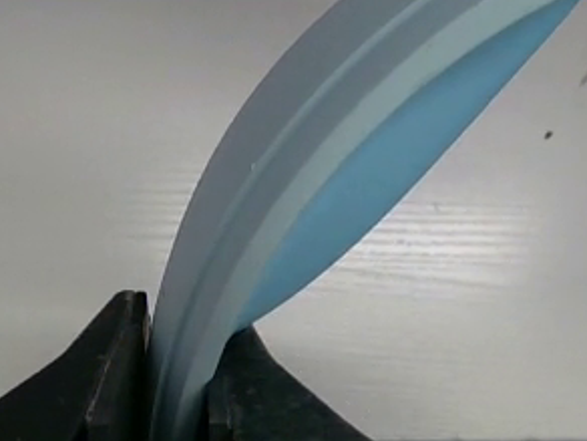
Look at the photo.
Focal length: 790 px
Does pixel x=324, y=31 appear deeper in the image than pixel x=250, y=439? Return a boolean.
True

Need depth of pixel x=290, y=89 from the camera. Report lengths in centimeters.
The depth of pixel x=290, y=89 is 10.1 centimetres.

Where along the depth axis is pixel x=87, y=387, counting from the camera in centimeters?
From the lens, pixel x=87, y=387 is about 9.5 centimetres away.

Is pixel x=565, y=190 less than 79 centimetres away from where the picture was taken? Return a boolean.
True

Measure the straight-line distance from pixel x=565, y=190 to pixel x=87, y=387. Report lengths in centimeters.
In the real scene, pixel x=565, y=190 and pixel x=87, y=387 are separated by 39.7 centimetres, point to point.

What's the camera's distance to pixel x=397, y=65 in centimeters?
The scene depth at pixel x=397, y=65 is 9.3 centimetres.

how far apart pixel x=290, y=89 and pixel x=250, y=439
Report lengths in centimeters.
The estimated distance from pixel x=250, y=439 to pixel x=290, y=89 is 4.4 centimetres.

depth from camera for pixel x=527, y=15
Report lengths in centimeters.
From the viewpoint of this photo, pixel x=527, y=15 is 9.9 centimetres away.

